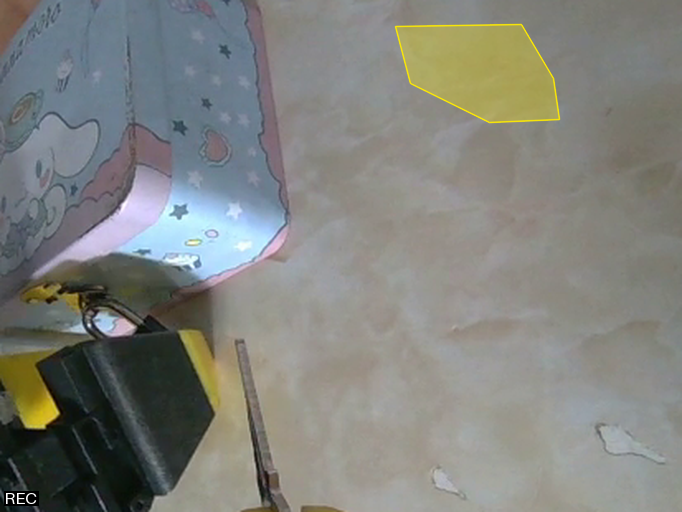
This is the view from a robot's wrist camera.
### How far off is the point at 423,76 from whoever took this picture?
22.9 cm

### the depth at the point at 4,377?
21.7 cm

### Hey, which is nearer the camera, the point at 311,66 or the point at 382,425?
the point at 382,425

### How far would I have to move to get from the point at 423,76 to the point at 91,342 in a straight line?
14.1 cm

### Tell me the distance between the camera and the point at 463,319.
20.0 cm

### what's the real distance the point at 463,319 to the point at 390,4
12.2 cm

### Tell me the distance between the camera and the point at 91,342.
19.4 cm

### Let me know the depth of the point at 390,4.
24.6 cm

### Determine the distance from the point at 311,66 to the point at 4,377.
16.8 cm

